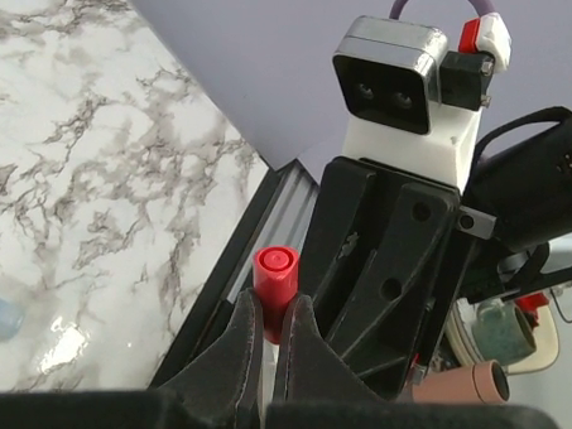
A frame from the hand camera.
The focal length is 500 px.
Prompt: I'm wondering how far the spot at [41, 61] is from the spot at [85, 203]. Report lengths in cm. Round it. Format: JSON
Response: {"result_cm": 15}

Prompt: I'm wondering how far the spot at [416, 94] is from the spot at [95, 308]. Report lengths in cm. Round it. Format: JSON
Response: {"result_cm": 34}

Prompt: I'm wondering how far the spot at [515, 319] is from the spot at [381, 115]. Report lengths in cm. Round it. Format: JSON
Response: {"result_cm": 78}

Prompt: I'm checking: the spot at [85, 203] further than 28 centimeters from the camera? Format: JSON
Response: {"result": true}

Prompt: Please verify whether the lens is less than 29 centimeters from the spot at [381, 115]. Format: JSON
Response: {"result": true}

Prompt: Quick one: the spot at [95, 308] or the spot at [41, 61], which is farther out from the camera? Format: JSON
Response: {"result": "spot at [41, 61]"}

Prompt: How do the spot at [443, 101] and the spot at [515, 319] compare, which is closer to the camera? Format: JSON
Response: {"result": "spot at [443, 101]"}

